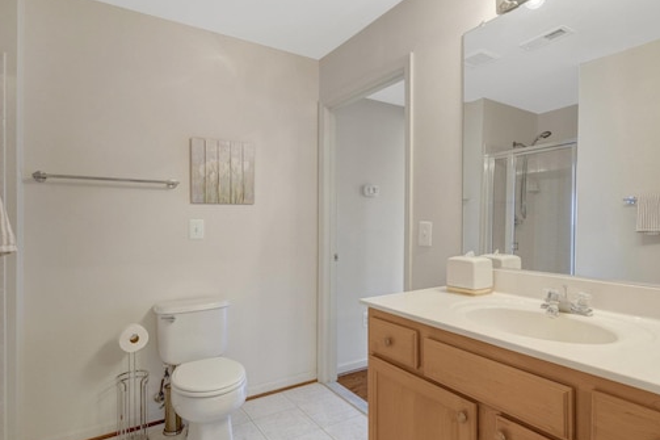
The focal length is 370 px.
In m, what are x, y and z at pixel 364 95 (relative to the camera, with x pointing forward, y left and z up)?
(2.39, -0.23, 0.80)

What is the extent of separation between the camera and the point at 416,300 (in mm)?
1411

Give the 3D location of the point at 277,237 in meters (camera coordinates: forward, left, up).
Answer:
(2.62, 0.36, -0.12)

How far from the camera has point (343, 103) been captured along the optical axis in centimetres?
256

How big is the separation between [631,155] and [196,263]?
2213mm

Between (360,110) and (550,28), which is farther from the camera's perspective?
(360,110)

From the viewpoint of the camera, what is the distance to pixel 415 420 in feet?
3.83

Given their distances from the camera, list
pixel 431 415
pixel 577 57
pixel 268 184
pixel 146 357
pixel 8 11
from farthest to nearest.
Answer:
pixel 268 184 > pixel 146 357 > pixel 8 11 > pixel 577 57 > pixel 431 415

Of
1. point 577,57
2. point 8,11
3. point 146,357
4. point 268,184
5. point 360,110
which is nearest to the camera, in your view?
point 577,57

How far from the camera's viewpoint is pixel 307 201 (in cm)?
274

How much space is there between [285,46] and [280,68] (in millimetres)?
147

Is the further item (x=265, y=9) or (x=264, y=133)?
(x=264, y=133)

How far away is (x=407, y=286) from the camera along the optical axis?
78.7 inches

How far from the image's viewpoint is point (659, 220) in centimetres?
110

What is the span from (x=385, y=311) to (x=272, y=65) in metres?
1.99

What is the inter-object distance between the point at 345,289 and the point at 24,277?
202 cm

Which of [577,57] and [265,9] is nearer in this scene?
[577,57]

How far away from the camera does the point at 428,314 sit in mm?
1175

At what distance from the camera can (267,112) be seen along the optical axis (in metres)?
2.59

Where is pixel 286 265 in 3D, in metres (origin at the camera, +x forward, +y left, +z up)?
(2.65, 0.30, -0.33)

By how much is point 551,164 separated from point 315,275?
179cm

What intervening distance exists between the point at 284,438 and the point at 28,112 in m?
2.15

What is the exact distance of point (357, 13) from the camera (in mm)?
2158
